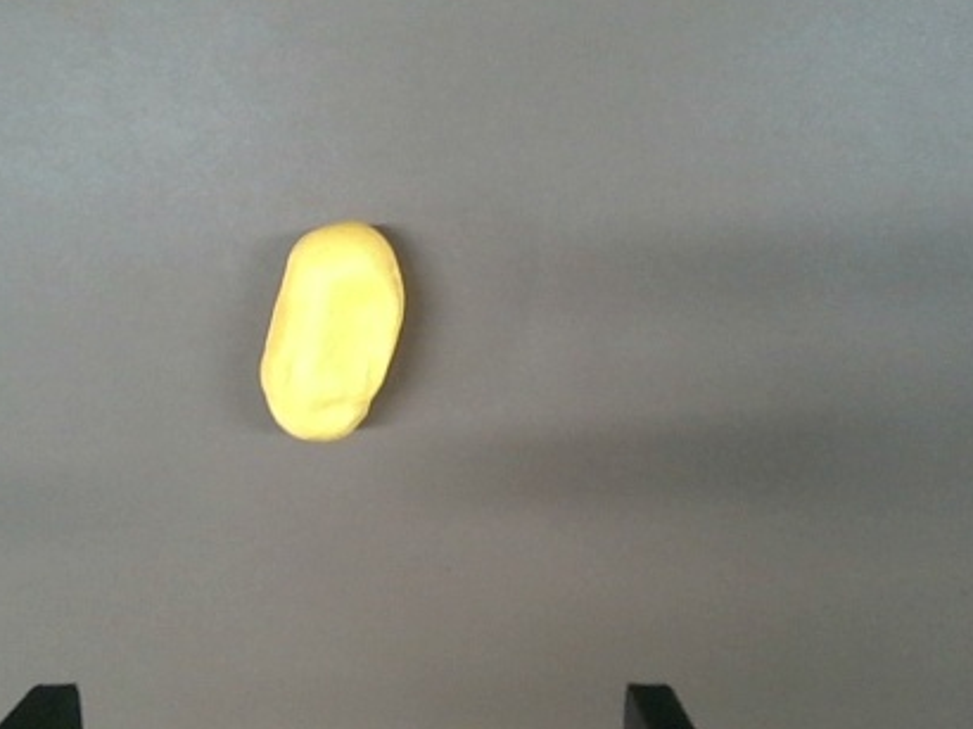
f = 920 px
For a two-finger grasp, how wide is the smooth oblong yellow potato seen at (340, 305)? Tell me briefly.

roughly 5.1 centimetres

What would the smooth oblong yellow potato seen at (340, 305) measure tip to tip? Tell me briefly.

9.2 centimetres end to end.

